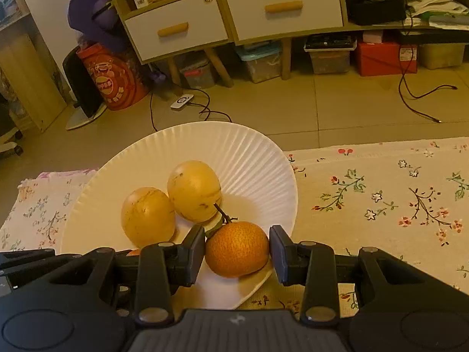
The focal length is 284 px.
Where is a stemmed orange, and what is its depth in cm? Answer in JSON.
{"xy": [237, 248], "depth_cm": 13.5}
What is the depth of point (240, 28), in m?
0.869
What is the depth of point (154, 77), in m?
1.097
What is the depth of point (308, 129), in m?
0.788
